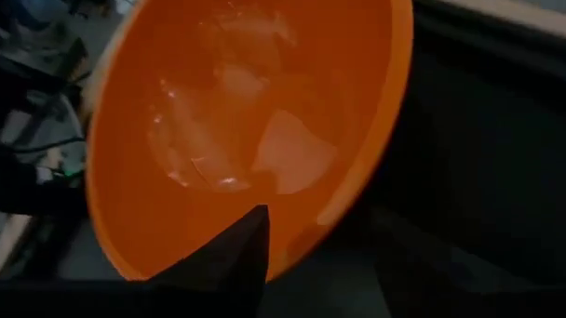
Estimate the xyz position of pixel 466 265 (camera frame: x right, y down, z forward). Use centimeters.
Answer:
(3.8, 2.2, 6.1)

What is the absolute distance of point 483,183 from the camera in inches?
6.15

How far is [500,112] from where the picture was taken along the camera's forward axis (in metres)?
0.16

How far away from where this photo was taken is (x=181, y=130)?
0.798 feet

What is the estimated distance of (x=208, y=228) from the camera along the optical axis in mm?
203

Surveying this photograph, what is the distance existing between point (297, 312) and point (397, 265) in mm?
144

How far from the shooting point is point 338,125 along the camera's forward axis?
0.635 feet

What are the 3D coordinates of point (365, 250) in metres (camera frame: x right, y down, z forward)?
(0.051, 0.056, 0.182)

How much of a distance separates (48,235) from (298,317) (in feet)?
1.31

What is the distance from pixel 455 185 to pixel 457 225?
22mm

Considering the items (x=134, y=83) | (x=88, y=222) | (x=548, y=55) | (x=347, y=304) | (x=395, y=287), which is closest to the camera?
(x=395, y=287)

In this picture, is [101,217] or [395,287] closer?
[395,287]

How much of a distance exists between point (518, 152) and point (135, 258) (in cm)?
21.4

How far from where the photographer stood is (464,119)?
0.551ft

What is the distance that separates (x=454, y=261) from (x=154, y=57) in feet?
0.81

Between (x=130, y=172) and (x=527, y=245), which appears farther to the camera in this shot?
(x=130, y=172)

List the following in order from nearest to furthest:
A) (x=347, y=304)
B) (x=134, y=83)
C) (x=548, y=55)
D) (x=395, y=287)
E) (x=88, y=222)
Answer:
(x=395, y=287) → (x=548, y=55) → (x=347, y=304) → (x=134, y=83) → (x=88, y=222)

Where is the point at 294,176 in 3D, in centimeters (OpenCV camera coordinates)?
(0.8, 1.2, 20.4)

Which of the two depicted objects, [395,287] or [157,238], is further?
[157,238]

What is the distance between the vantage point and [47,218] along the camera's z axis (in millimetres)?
416

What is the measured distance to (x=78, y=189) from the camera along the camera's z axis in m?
0.39

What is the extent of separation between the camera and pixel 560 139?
0.466 feet

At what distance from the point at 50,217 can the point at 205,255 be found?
44.5cm
